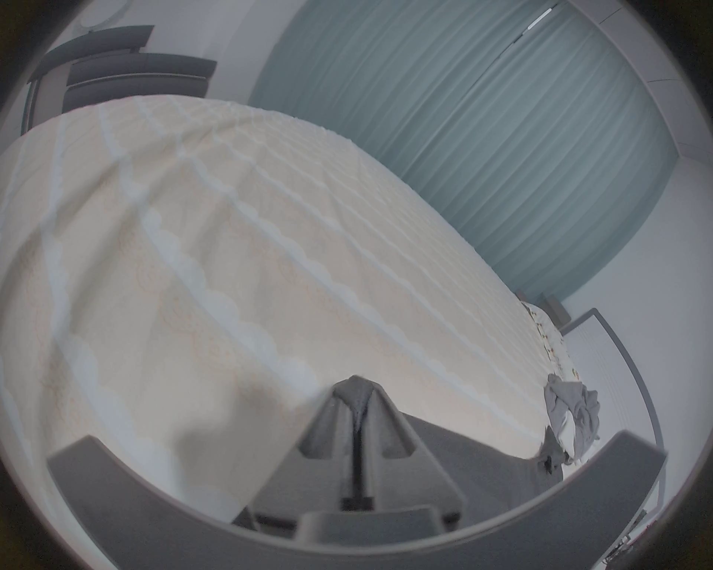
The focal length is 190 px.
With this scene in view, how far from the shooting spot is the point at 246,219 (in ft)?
0.473

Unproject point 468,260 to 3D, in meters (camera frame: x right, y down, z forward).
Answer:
(0.388, -0.085, 0.604)

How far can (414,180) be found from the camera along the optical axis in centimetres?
121.2

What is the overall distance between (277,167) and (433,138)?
1.289 meters

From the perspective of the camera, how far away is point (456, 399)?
15.6 centimetres

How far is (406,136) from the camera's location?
108.2cm

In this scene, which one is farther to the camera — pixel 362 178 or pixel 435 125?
pixel 435 125

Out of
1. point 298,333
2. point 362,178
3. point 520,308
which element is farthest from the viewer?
point 520,308

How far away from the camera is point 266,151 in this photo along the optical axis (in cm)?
25.0

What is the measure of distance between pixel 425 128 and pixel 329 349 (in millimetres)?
1479

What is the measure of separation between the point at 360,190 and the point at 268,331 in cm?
33.9

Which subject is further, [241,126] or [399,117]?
[399,117]

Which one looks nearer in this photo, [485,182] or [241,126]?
[241,126]

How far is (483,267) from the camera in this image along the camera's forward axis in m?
0.749

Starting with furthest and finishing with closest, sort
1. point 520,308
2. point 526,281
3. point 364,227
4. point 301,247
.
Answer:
1. point 526,281
2. point 520,308
3. point 364,227
4. point 301,247

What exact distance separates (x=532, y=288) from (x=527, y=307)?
0.474 metres

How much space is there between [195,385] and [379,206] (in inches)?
15.01

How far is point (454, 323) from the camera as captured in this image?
0.245 m

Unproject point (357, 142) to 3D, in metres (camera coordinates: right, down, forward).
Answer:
(0.015, -1.039, 1.205)

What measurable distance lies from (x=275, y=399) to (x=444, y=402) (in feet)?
0.464

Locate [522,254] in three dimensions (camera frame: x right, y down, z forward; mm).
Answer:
(1242, -228, 1154)

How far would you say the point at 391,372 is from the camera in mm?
136

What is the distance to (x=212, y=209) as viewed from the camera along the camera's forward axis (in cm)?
12.7
